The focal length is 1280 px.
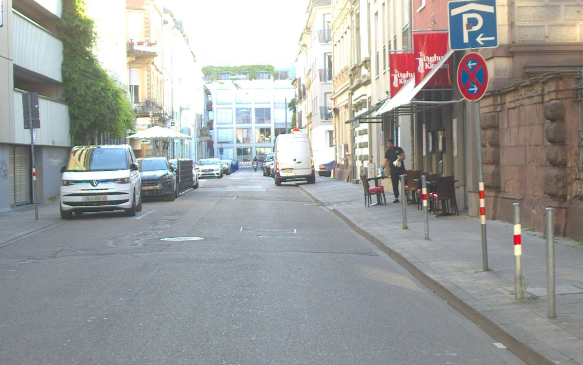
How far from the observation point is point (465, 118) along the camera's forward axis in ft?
98.7

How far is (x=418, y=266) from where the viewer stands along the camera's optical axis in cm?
1758

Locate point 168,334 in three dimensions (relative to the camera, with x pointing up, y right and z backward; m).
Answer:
(-1.26, -1.03, -10.69)

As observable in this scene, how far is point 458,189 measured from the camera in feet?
88.7

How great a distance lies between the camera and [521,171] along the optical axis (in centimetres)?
2356

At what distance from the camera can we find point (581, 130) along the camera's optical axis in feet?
62.7

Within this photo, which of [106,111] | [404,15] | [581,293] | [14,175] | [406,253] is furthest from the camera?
[106,111]

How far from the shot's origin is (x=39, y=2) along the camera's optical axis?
151 feet

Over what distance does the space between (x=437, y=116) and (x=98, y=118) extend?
19081mm

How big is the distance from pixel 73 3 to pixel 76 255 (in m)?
30.1

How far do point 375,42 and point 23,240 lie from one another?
31.0 m

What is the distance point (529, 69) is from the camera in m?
24.2

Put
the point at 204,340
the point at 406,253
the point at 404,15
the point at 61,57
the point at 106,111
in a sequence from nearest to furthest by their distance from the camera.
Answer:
1. the point at 204,340
2. the point at 406,253
3. the point at 404,15
4. the point at 61,57
5. the point at 106,111

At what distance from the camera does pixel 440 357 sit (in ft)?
32.1

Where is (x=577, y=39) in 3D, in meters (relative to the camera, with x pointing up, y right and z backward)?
(2.67, 5.36, -24.19)

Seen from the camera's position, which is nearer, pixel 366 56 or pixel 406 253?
pixel 406 253

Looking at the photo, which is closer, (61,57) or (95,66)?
(61,57)

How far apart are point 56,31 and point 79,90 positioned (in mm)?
4681

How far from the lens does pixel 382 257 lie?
18.7 m

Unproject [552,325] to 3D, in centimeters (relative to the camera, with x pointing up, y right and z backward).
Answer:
(-118, 217, -1071)

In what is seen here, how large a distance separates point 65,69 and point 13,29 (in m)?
9.90

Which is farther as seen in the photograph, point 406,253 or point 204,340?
point 406,253

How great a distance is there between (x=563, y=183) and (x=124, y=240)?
7972 millimetres
